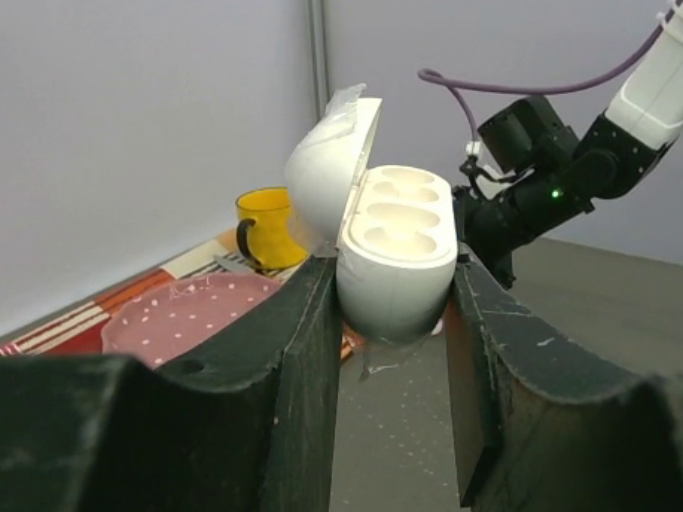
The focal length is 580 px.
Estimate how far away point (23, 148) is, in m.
0.65
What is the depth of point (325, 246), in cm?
12.5
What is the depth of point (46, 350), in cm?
58.4
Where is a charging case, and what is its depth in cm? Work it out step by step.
Location: (387, 218)
Edge pixels: (329, 115), (433, 324)
Span in the image = √((433 - 329)² + (324 - 115)²) = 233 px
Actual span ≈ 5.3 cm
Depth = focal length · actual span / span in the image = 580 · 5.3 / 233 = 13.2 cm
